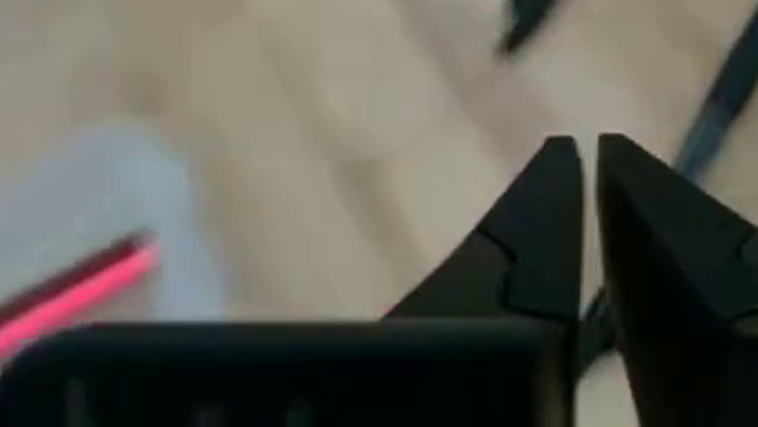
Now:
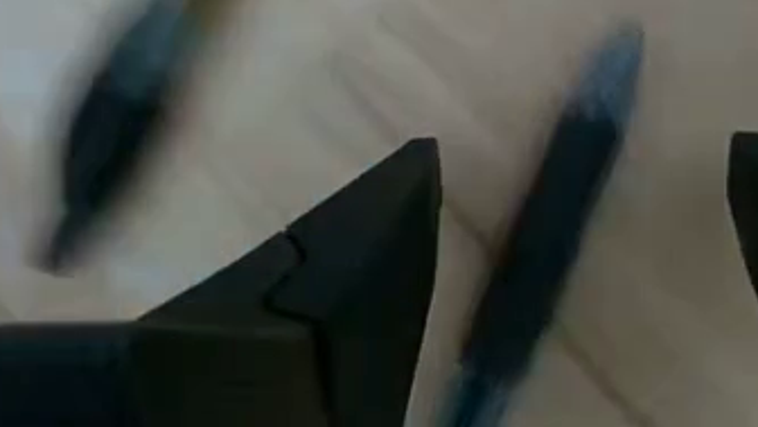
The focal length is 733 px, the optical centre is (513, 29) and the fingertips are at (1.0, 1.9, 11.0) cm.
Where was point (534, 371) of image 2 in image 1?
[742, 122]
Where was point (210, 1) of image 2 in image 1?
out of view
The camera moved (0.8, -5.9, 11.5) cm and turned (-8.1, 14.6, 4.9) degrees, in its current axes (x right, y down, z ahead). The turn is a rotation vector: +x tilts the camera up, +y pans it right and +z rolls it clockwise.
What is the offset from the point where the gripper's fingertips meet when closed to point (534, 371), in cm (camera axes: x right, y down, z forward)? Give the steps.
Same point in image 1: (742, 122)
Lens distortion: small
Without the rotation = (742, 122) rotated by (8.1, -14.6, -4.9) degrees = (550, 5)
Shift in y = 5 − 371 = -366 px
Pixels from centre = 5 − 29 = -24 px
Depth = (focal length × move down − pixels from centre × move ahead) ÷ shift = (733 × (-5.9) − (-24) × 11.5) ÷ (-366) = (-4324.7 − (-276)) ÷ (-366) = -4048.7 ÷ (-366) = 11.1 cm
Right of the camera = (x − centre x) × depth ÷ focal length = (534 − 513) × 11.1 ÷ 733 = 0.3 cm
Down from the camera = (y − centre y) × depth ÷ focal length = (371 − 29) × 11.1 ÷ 733 = 5.2 cm
From the fingertips = (right, down, depth) − fingertips = (0.3, 5.2, 11.1) − (1.0, 1.9, 11.0) = (-0.7, 3.3, 0.1) cm
Is that point where the fingertips would close? no
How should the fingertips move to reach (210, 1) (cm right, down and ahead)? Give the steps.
Same point in image 1: out of view, so can't triangulate
Estimated depth ≈ 11.9 cm
Right of the camera = (x − centre x) × depth ÷ focal length = (210 − 513) × 11.9 ÷ 733 = -4.9 cm
Down from the camera = (y − centre y) × depth ÷ focal length = (1 − 29) × 11.9 ÷ 733 = -0.5 cm
From the fingertips = (right, down, depth) − fingertips = (-4.9, -0.5, 11.9) − (1.0, 1.9, 11.0) = (-5.9, -2.4, 0.9) cm
Is that point where the fingertips would close? no
